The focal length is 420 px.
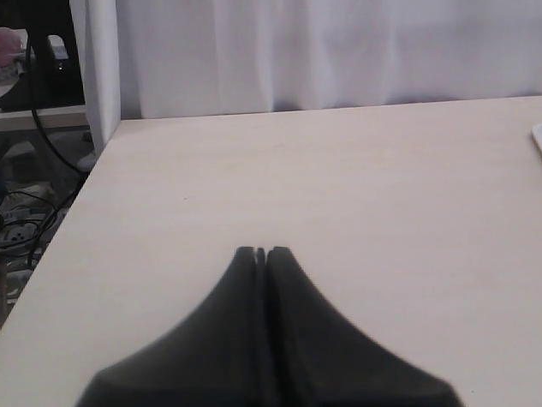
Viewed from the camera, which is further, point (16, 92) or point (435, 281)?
point (16, 92)

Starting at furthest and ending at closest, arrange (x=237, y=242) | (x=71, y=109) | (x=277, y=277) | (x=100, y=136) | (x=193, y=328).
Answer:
(x=71, y=109) → (x=100, y=136) → (x=237, y=242) → (x=277, y=277) → (x=193, y=328)

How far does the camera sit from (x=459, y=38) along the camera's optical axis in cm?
64.4

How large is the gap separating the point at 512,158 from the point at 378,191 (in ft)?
0.627

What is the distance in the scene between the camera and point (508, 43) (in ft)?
2.137

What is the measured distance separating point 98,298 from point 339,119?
1.418ft

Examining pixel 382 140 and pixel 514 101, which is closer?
pixel 382 140

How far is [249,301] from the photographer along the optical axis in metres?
0.086

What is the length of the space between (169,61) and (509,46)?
525mm

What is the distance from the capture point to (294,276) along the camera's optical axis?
0.323 ft

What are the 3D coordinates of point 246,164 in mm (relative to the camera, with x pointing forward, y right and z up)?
(544, -32, 51)

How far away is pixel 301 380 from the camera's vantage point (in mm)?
57

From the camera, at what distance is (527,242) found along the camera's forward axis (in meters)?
0.403

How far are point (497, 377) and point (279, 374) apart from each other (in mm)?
281

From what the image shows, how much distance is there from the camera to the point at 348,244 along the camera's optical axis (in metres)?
0.409

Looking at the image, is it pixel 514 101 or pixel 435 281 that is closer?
pixel 435 281

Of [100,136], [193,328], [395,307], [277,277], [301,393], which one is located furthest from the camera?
[100,136]

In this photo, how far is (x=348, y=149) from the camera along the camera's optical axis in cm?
56.6

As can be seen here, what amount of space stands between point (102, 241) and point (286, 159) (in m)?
0.244

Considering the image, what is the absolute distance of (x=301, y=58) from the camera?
634 mm

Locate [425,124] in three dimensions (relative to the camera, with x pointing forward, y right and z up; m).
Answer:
(0.619, 0.228, 0.116)

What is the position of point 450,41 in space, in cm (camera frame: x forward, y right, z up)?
(64.5, 27.7, 24.9)

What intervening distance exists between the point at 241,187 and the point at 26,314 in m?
0.246
